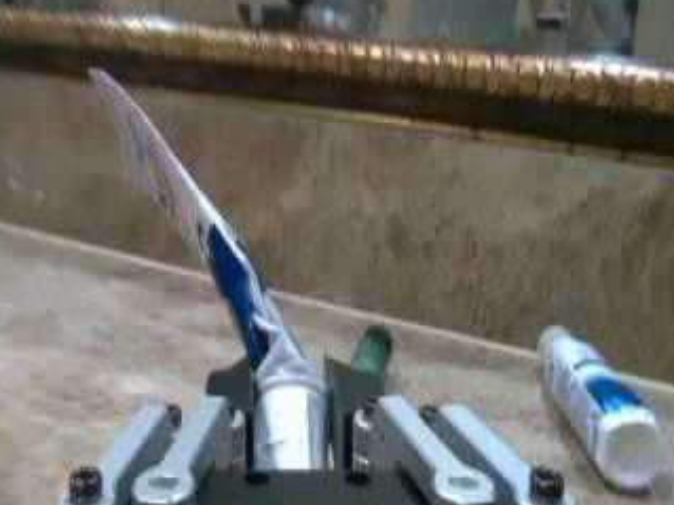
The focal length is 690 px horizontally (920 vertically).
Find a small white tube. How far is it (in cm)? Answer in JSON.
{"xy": [618, 432], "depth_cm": 38.9}
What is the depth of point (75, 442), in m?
0.41
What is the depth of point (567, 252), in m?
0.53
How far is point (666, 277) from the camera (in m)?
0.51
